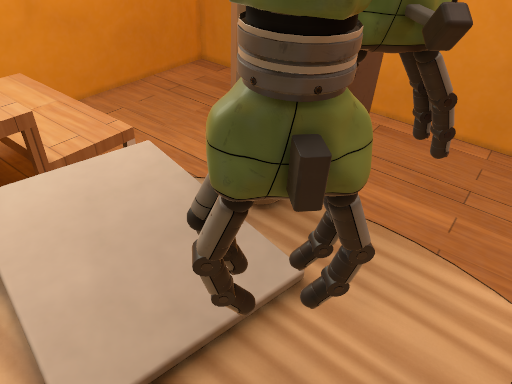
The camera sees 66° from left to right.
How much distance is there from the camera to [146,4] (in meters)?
2.705

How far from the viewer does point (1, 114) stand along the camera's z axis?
1.172m

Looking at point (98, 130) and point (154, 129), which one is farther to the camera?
point (154, 129)

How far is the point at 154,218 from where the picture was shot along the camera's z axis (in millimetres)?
490

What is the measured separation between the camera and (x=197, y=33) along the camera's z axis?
10.476ft

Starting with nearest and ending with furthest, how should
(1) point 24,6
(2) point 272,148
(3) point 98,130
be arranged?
(2) point 272,148, (3) point 98,130, (1) point 24,6

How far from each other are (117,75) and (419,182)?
208.9cm

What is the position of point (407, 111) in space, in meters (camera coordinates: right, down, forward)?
(0.959, -0.510, 2.488)

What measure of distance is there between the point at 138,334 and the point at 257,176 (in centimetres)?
24.0

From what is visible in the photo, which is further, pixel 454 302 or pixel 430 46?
pixel 454 302

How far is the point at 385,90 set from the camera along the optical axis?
2511 mm

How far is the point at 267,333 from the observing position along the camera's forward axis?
1.268 feet

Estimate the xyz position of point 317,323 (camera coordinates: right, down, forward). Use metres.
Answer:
(0.062, 0.133, 0.398)

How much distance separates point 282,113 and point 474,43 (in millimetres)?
2364

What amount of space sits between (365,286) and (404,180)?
1.685m

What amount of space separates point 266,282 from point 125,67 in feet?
8.886

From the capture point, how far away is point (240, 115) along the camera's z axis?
0.194 meters

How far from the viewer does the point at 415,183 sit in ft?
6.484

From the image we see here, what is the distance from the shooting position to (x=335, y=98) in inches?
7.44

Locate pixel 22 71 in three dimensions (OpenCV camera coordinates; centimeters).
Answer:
(-132.3, -68.3, 222.6)

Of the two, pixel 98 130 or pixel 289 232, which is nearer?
pixel 289 232

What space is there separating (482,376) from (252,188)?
31.5 centimetres

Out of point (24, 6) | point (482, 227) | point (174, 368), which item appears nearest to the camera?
point (174, 368)
